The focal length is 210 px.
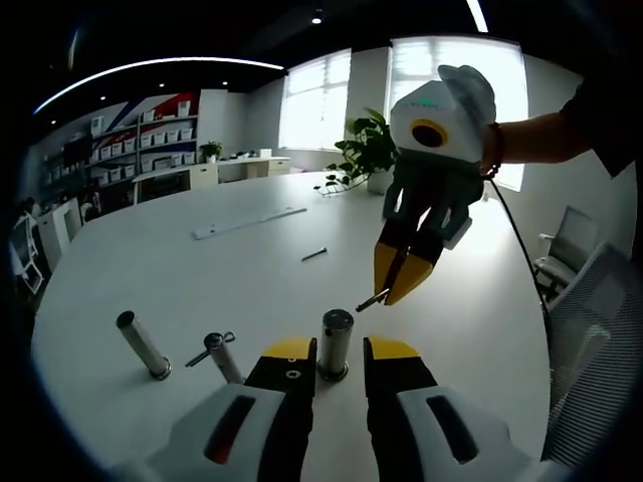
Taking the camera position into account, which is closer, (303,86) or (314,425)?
(314,425)

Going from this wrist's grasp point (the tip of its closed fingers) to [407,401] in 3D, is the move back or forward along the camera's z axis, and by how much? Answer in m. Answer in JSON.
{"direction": "back", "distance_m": 0.064}

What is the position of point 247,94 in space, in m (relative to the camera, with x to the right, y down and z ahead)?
(-2.308, -3.946, 4.223)

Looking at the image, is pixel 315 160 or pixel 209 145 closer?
pixel 209 145

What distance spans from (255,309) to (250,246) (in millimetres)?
158

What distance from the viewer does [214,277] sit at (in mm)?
254

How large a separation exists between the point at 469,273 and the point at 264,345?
0.33 m

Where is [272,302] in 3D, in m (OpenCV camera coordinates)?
(-0.070, 0.066, 0.227)

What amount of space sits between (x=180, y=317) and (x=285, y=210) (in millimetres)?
395

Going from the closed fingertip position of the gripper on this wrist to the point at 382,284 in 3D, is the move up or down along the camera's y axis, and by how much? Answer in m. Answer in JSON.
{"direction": "up", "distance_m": 0.026}

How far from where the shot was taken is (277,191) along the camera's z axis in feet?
2.44

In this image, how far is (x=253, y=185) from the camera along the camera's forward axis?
0.85 metres

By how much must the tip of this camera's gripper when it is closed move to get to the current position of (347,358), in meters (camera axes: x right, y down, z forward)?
(0.007, 0.043, 0.053)

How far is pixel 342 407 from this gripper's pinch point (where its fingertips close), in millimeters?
64

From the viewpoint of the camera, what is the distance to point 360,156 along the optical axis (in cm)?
74.8

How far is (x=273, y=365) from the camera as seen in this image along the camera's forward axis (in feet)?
0.25

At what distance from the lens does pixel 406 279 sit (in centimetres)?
15.6

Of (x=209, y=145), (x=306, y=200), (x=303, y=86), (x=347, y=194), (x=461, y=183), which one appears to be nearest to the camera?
(x=461, y=183)

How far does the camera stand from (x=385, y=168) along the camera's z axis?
2.367 feet

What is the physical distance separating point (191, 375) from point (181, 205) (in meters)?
0.62

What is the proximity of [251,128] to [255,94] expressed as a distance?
0.91 metres

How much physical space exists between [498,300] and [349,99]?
3158mm

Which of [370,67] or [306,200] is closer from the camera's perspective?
[306,200]

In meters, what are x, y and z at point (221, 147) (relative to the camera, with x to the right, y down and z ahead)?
(-1.726, -1.481, 2.648)

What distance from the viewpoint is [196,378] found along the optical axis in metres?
0.12

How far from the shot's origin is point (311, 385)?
0.231ft

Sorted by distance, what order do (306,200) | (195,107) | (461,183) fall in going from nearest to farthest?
(461,183) < (306,200) < (195,107)
